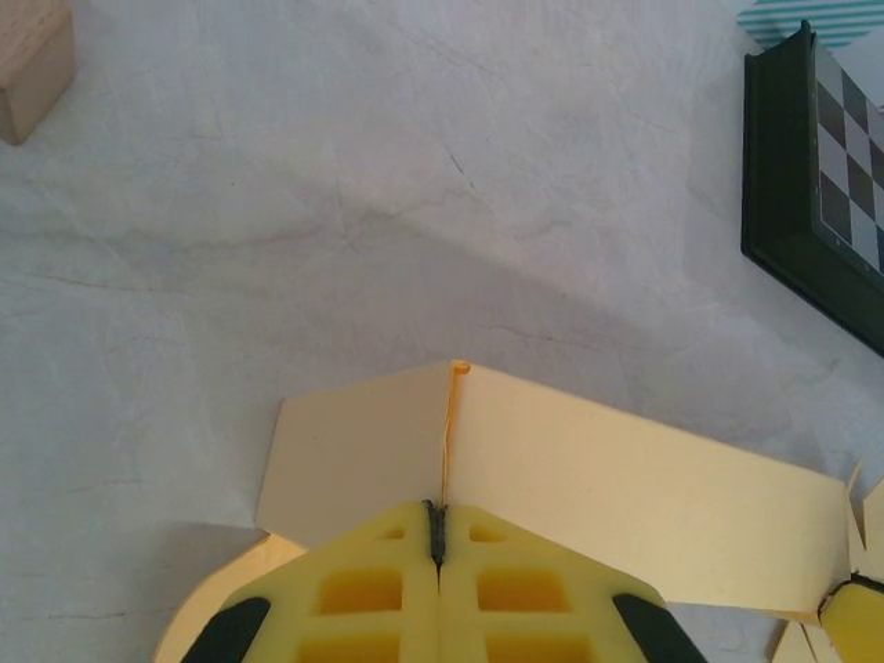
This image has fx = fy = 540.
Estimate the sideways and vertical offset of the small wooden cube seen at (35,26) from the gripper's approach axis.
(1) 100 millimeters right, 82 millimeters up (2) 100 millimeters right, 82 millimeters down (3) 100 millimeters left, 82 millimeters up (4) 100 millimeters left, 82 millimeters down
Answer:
3
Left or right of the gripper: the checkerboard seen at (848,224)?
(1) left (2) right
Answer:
2
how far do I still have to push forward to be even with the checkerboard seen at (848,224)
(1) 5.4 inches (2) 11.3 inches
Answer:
2
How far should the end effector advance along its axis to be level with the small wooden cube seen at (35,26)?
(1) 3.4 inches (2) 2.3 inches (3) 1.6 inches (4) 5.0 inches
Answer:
1
